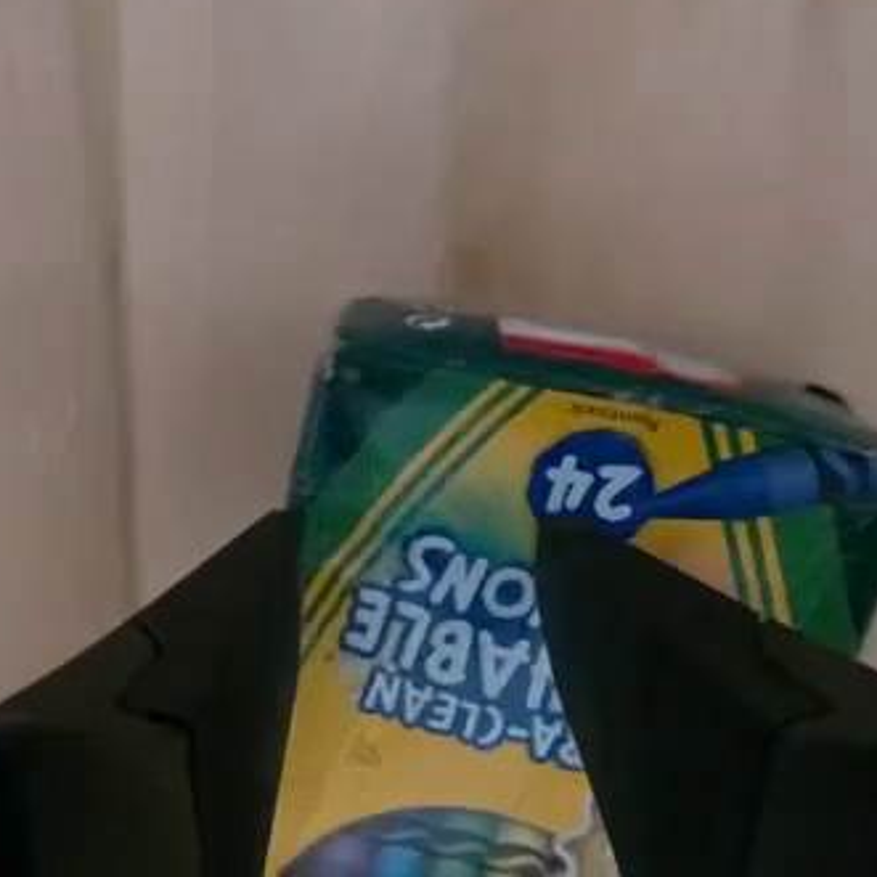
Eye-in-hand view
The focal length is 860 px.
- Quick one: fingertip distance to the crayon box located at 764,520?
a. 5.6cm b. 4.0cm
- b. 4.0cm
